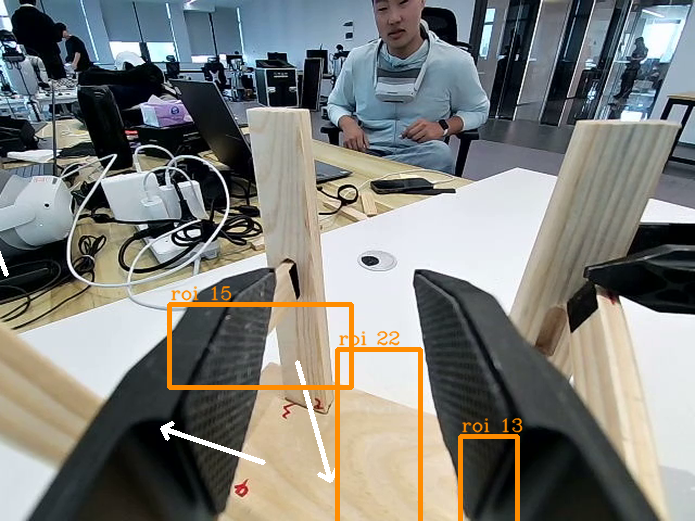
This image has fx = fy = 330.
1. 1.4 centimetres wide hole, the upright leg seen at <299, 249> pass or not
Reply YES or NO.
NO
